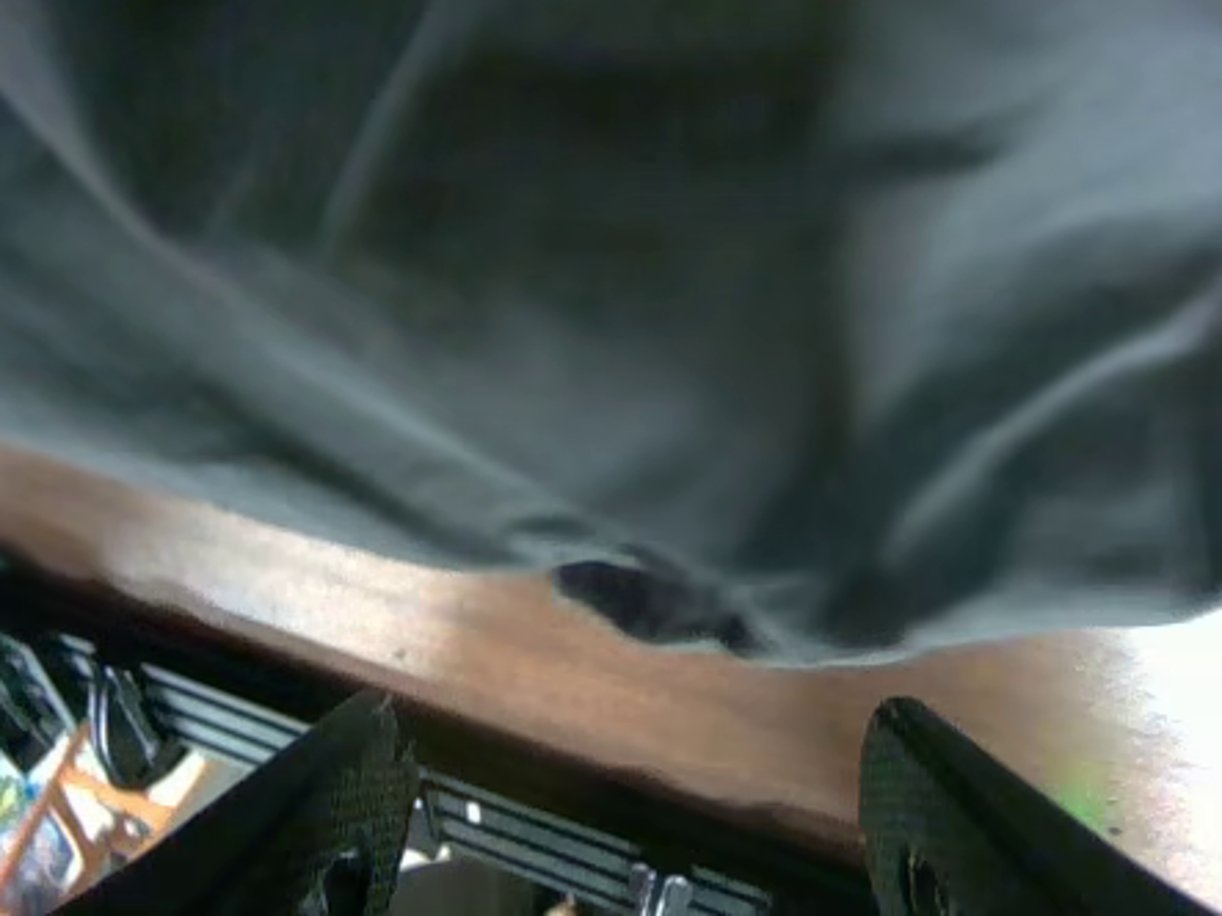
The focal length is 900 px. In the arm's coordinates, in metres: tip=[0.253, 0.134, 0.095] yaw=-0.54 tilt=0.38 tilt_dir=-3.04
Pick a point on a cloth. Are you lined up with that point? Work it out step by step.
Cloth: at (699, 255)
Spot straight below the gripper: (804, 278)
Offset right in the image ≈ -0.017 m
Offset up in the image ≈ 0.009 m
Image right, in the arm's axes = (cos(yaw), sin(yaw)) = (cos(-0.54), sin(-0.54)) = (0.858, -0.514)
Image up, in the arm's axes = (-sin(yaw), cos(yaw)) = (0.514, 0.858)
Move = offset right · image right + offset up · image up = -0.017 · (0.858, -0.514) + 0.009 · (0.514, 0.858) = (-0.010, 0.016) m
New position = tip + move = (0.253, 0.134) + (-0.010, 0.016) = (0.243, 0.150) m
Length of the move = √((-0.010)² + 0.016²) = 0.019 m
Lined up (within 0.02 m)? 0.019 < 0.02, so yes
